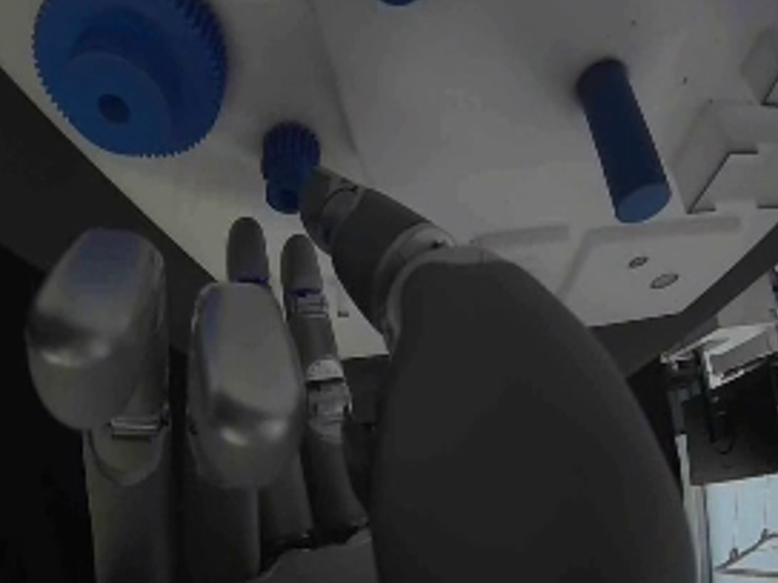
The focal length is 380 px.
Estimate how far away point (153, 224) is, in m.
0.176
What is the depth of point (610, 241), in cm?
19.5
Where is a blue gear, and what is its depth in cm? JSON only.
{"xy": [127, 47], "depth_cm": 7.8}
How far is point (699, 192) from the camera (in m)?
0.132
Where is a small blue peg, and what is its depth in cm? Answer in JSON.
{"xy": [290, 161], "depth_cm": 12.7}
